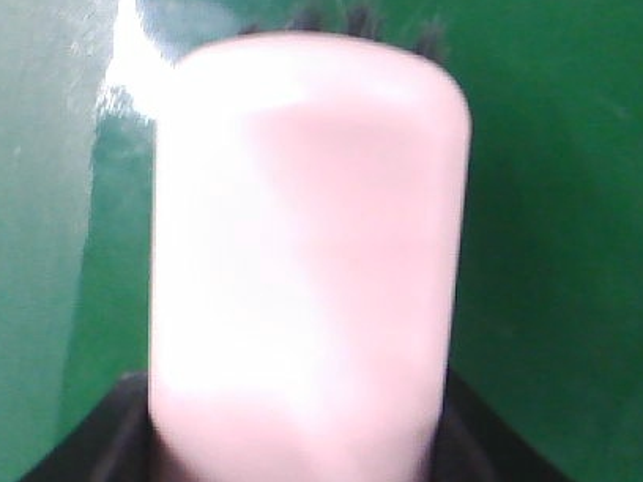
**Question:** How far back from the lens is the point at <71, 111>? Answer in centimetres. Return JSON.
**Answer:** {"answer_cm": 23.5}

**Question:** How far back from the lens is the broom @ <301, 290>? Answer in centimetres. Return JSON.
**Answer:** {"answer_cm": 9.7}

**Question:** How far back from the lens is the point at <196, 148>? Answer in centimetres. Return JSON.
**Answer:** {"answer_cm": 9.7}

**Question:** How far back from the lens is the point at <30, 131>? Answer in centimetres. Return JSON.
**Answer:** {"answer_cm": 23.7}

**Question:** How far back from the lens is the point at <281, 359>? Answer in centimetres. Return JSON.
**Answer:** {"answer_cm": 9.8}

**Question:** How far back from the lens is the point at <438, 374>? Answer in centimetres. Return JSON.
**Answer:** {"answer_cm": 10.7}

